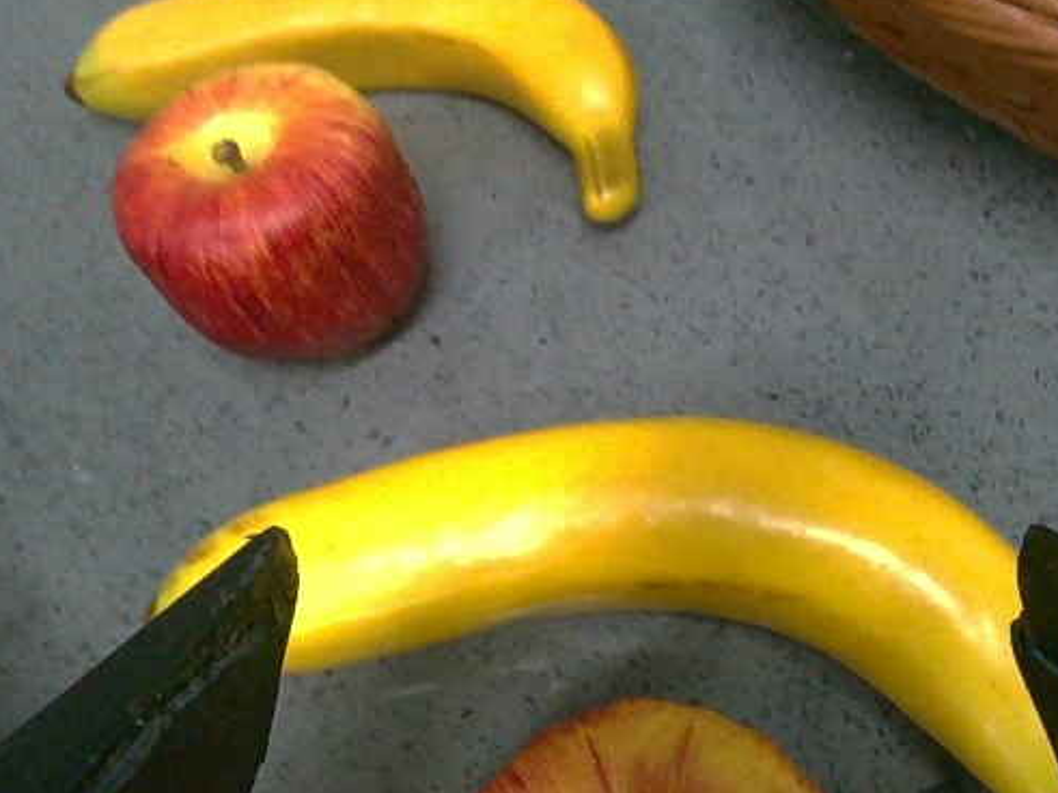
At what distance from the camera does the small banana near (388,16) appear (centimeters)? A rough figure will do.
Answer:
About 26 centimeters
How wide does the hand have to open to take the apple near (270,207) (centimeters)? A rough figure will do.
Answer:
About 6 centimeters
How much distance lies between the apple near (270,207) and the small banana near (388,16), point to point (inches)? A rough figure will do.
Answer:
About 4 inches
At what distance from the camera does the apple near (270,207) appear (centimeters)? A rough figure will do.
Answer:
About 18 centimeters
